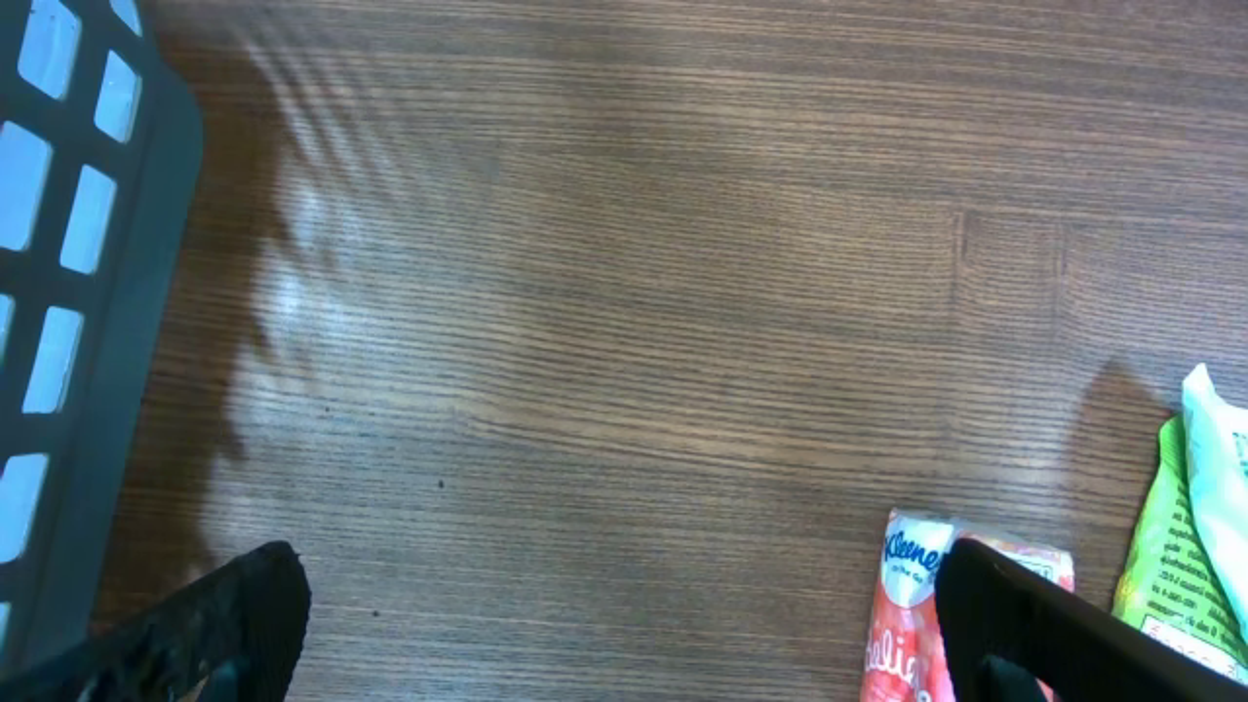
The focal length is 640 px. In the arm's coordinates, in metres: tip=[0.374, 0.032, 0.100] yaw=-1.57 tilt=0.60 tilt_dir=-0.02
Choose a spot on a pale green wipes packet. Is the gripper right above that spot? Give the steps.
Pale green wipes packet: pixel (1167, 595)
Going straight down, the gripper lands at: (618, 505)
Gap right in the image ≈ 0.169 m
Gap up in the image ≈ -0.025 m
Image right, in the arm's axes = (cos(yaw), sin(yaw)) = (cos(-1.57), sin(-1.57)) = (0.001, -1.000)
Image up, in the arm's axes = (-sin(yaw), cos(yaw)) = (1.000, 0.001)
Move = gap right × image right + gap up × image up = 0.169 × (0.001, -1.000) + (-0.025) × (1.000, 0.001) = (-0.025, -0.169) m
New position = tip + move = (0.374, 0.032) + (-0.025, -0.169) = (0.349, -0.137) m
Length of the move = √((-0.025)² + (-0.169)²) = 0.171 m
Lined up (within 0.02 m)? 0.171 ≥ 0.02, so no
